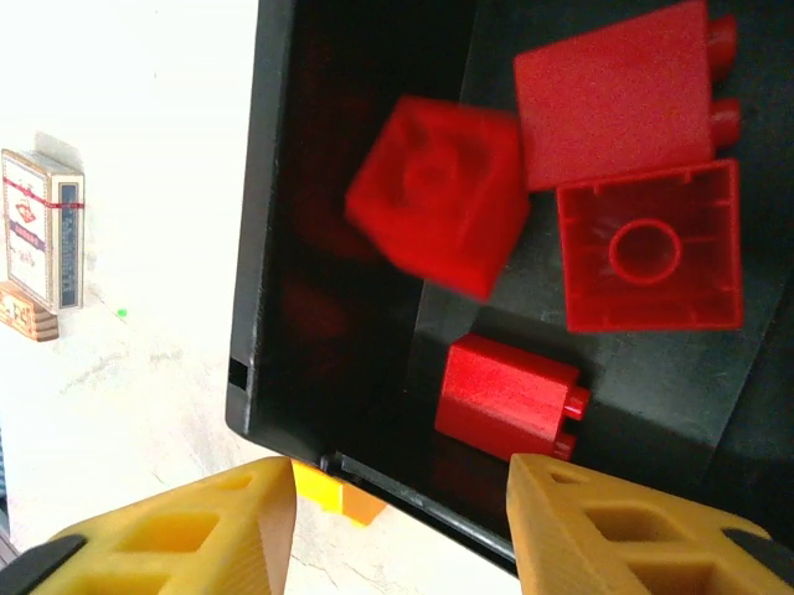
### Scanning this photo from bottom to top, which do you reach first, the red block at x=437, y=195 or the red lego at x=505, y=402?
the red lego

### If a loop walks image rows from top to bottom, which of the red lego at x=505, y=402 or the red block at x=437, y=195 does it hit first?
the red block

